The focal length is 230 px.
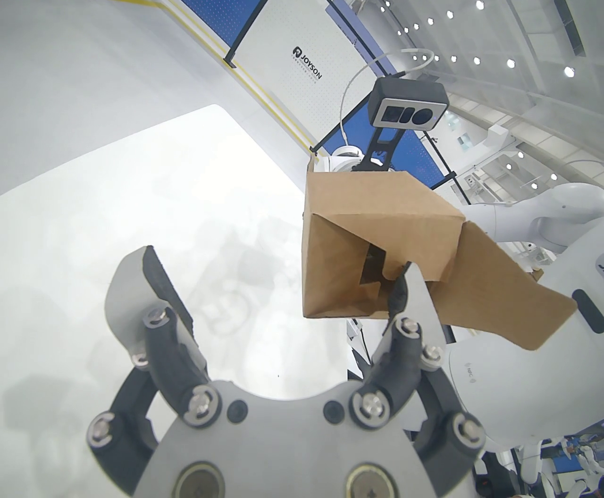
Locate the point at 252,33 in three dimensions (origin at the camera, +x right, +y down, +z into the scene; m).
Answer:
(-0.404, -2.421, 2.347)

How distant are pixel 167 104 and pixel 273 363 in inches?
69.97

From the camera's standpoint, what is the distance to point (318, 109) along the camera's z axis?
2709 mm

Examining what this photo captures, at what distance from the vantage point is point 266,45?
239.2 centimetres

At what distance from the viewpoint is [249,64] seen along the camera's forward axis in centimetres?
256.3

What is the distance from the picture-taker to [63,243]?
0.229m

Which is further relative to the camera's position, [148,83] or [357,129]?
[357,129]

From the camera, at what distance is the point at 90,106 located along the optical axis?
1.027 meters

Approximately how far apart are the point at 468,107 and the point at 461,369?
254.25 inches

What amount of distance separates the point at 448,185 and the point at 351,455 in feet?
12.361

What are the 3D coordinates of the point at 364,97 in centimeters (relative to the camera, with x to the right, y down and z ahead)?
(86.1, -177.8, 251.5)

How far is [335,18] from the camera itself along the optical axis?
2120mm

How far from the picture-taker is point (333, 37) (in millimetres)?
2210

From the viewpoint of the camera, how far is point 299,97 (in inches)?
105.40

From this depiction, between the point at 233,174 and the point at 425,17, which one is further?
the point at 425,17

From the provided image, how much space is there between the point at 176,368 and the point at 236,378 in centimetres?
27.6

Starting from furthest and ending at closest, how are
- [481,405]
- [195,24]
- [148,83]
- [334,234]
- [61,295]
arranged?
[195,24]
[148,83]
[481,405]
[61,295]
[334,234]
